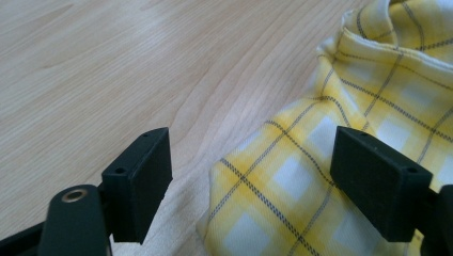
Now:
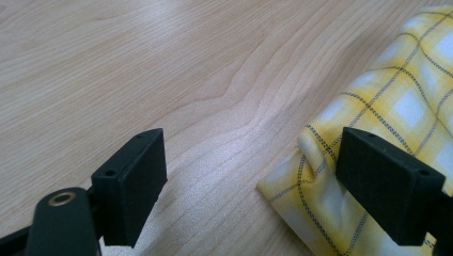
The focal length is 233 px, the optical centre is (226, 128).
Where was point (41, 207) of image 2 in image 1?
on the gripper
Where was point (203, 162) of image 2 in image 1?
hidden
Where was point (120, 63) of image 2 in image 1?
[64, 111]
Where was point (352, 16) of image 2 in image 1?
[302, 31]
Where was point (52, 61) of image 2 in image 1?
out of view
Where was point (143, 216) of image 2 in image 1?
on the gripper
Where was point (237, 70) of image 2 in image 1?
[182, 105]
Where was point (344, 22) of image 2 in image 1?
[294, 39]
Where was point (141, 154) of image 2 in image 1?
on the gripper
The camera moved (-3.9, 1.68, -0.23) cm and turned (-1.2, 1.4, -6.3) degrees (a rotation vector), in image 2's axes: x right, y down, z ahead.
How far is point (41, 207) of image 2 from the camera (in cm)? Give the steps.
Match in image 1: it moves with the camera, so can't triangulate
Estimated depth ≈ 5.4 cm
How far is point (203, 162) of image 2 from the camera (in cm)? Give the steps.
Match in image 1: hidden, so can't triangulate
Estimated depth ≈ 12.5 cm
